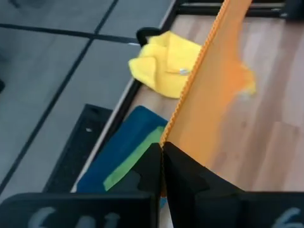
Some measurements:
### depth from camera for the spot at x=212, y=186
0.06 m

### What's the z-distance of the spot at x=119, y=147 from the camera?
0.52 m

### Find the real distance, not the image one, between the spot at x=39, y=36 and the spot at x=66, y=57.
0.72 m

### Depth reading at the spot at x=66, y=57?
2.15 m

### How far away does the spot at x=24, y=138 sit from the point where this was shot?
1.83 m

